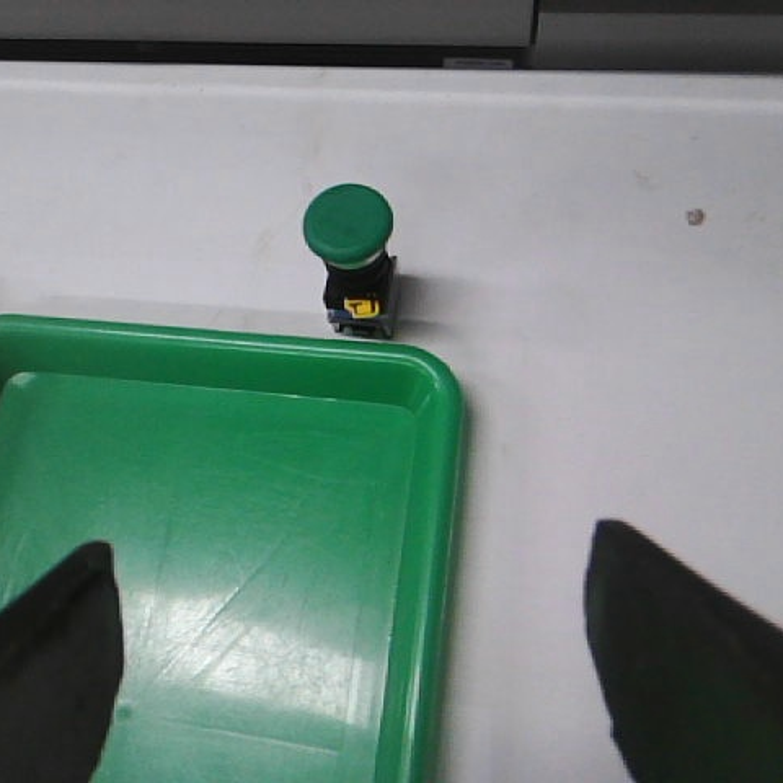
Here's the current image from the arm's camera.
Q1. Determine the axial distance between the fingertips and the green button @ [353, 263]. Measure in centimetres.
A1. around 22.9cm

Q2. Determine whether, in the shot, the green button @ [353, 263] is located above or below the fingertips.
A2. above

